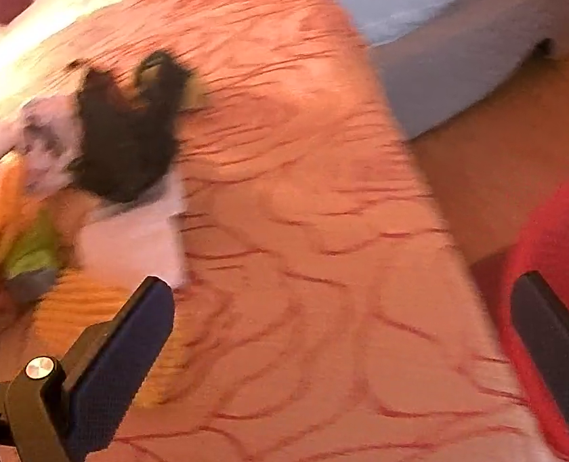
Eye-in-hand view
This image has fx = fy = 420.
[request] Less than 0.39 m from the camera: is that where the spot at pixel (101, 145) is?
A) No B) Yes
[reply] B
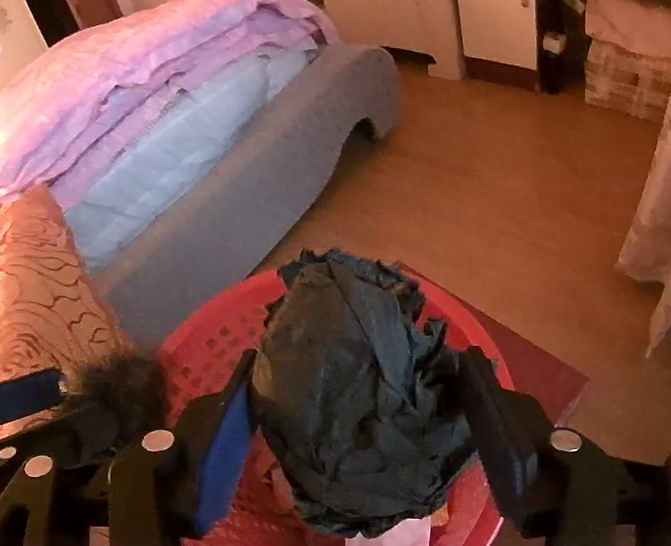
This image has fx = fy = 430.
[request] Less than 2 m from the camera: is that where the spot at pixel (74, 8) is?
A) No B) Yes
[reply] A
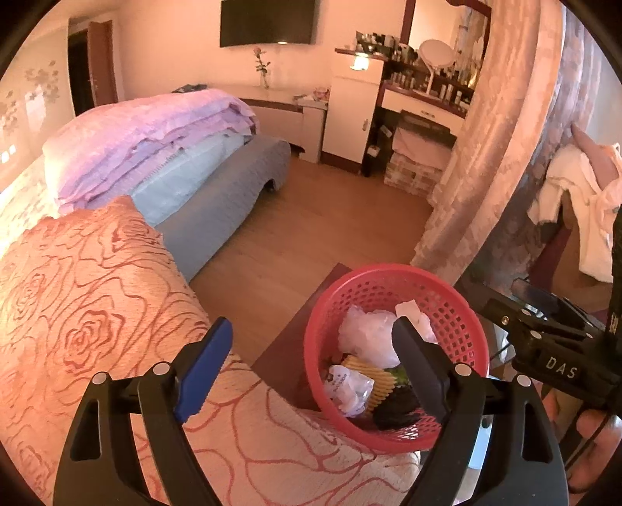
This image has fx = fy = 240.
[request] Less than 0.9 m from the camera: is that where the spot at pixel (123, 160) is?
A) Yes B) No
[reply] A
